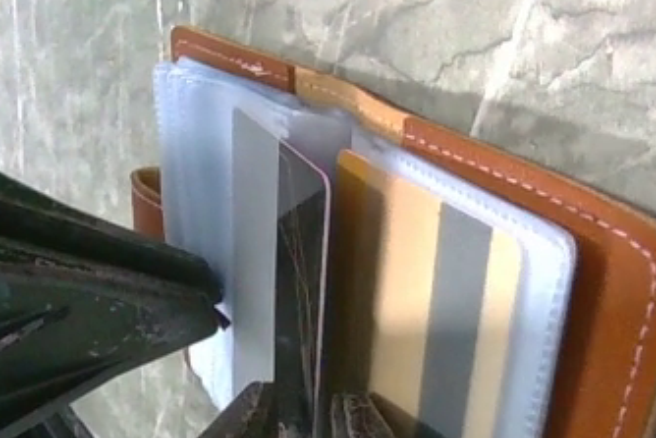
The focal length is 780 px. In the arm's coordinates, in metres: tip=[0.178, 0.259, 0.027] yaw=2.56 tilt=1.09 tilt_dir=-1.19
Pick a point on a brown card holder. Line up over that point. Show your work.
Brown card holder: pixel (637, 277)
Where the gripper would land: (345, 386)
Offset right in the picture ~ 0.061 m
Offset up in the picture ~ 0.039 m
Picture right, in the arm's axes = (cos(yaw), sin(yaw)) = (cos(2.56), sin(2.56)) = (-0.836, 0.549)
Picture up, in the arm's axes = (-sin(yaw), cos(yaw)) = (-0.549, -0.836)
Move = offset right * picture right + offset up * picture up = 0.061 * (-0.836, 0.549) + 0.039 * (-0.549, -0.836) = (-0.072, 0.001) m
Target = tip + move = (0.178, 0.259) + (-0.072, 0.001) = (0.106, 0.260) m
Length of the move = sqrt((-0.072)**2 + 0.001**2) = 0.072 m
Lined up already (within 0.02 m)? 0.072 >= 0.02, so no
